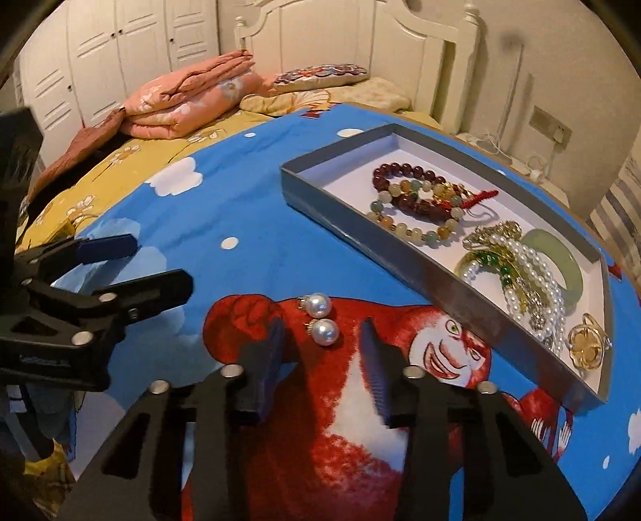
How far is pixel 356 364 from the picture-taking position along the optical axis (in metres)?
0.117

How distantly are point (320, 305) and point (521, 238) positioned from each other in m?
0.178

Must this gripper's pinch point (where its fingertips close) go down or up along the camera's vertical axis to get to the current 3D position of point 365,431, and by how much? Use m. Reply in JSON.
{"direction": "down", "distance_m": 0.040}

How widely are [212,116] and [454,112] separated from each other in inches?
37.52

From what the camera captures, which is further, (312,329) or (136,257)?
(136,257)

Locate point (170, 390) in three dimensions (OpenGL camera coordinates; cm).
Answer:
(-4.9, -4.1, -6.2)

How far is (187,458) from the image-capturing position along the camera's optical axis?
80 mm

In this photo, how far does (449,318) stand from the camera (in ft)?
0.429

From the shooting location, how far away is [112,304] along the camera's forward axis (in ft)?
0.224

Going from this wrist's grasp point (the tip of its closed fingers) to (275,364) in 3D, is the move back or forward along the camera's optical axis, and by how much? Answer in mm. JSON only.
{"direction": "back", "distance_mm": 42}

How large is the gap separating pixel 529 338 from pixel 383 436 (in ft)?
0.293

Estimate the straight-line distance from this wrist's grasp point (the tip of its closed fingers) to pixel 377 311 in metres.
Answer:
0.033

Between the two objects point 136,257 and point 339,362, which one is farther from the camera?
point 136,257

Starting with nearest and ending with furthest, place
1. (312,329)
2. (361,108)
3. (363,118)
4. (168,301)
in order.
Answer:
(168,301) → (312,329) → (363,118) → (361,108)

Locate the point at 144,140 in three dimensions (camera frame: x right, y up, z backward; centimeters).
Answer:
(-79.7, 55.9, -78.8)

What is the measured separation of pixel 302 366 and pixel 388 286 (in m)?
0.069

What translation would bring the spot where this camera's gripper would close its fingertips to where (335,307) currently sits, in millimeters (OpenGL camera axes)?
(6, 13, -9)

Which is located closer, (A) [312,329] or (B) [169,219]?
(A) [312,329]

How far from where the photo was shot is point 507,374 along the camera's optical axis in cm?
10.6

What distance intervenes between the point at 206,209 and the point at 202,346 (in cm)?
12.1

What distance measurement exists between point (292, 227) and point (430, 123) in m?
0.867

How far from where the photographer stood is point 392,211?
7.31 inches

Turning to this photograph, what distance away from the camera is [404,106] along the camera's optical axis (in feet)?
2.602

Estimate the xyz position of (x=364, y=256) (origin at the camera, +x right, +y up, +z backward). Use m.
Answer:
(0.028, 0.005, -0.160)

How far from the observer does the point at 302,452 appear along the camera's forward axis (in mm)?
88

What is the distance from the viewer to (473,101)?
2.192 feet

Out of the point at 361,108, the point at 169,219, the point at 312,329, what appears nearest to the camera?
the point at 312,329
